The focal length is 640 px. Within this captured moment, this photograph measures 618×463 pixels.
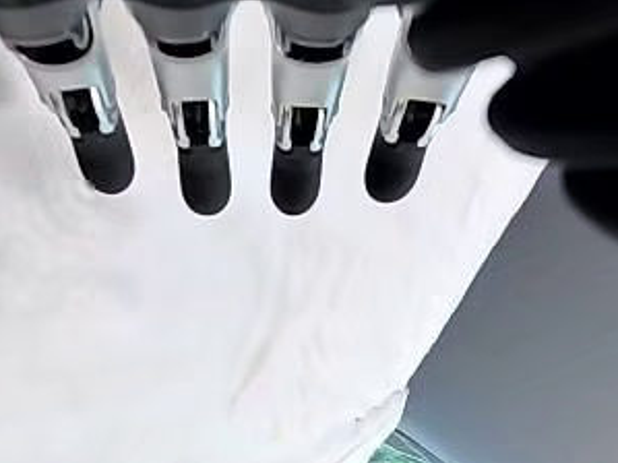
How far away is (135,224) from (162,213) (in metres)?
0.016

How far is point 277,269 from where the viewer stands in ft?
1.315

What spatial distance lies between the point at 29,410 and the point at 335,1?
0.230 m

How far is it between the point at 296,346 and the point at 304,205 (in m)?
0.340

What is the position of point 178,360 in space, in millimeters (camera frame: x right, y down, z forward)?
(-71, 71, 343)

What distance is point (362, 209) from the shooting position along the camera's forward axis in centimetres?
49.4

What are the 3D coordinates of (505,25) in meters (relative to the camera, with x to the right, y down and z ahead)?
(0.019, -0.019, 0.068)

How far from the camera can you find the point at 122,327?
0.285 meters

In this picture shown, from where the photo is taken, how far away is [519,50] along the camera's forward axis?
0.227 ft

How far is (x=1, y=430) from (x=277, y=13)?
0.213 m

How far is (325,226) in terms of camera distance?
0.449m

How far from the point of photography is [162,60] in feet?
0.410

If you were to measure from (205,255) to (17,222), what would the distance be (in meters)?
0.111

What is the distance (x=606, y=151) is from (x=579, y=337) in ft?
3.580

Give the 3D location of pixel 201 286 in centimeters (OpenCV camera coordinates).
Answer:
(-5.6, 2.8, 33.0)

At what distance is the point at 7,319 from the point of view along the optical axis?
0.228 m

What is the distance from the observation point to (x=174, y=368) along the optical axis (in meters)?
0.345

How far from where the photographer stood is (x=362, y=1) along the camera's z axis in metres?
0.074
